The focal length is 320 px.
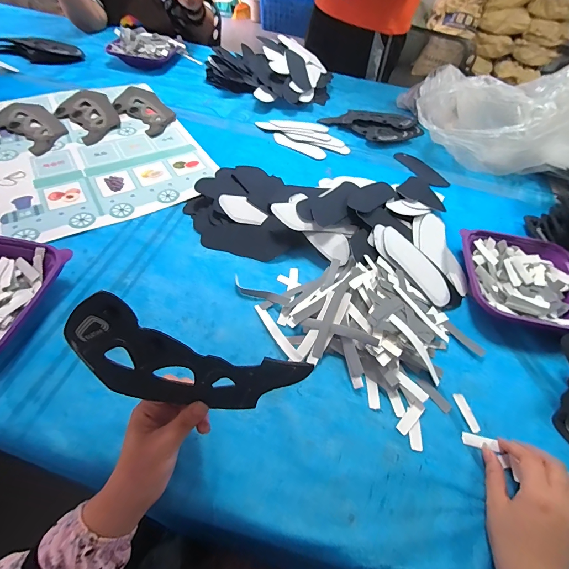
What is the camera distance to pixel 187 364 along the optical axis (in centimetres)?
26.1

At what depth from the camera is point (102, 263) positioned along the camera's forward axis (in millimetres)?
475

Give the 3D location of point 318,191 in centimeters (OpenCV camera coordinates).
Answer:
(6.0, -16.4, 56.4)

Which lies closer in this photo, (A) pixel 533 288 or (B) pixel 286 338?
(B) pixel 286 338

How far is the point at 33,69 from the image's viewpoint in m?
0.80

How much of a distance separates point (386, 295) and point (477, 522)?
0.855 ft

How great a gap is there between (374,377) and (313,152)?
1.687 ft

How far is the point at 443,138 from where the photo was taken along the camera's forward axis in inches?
26.88

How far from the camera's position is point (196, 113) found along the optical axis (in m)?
0.76

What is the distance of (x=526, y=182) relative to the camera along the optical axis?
27.44 inches

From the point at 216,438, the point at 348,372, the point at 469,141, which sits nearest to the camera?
the point at 216,438

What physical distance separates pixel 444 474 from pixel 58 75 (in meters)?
1.17

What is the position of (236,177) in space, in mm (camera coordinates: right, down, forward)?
(-87, -197, 581)

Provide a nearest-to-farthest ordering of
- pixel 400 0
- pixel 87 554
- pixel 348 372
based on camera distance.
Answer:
pixel 87 554, pixel 348 372, pixel 400 0

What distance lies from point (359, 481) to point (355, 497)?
1.5 centimetres

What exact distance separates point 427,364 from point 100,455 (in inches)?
15.19

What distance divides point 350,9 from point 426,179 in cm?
59.2

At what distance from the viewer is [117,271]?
0.47 m

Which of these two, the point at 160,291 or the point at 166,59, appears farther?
the point at 166,59

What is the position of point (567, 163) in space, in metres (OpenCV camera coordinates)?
(0.565, -0.242, 0.633)

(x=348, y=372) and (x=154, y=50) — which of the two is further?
(x=154, y=50)

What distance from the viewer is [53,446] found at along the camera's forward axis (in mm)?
321

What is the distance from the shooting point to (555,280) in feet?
1.63
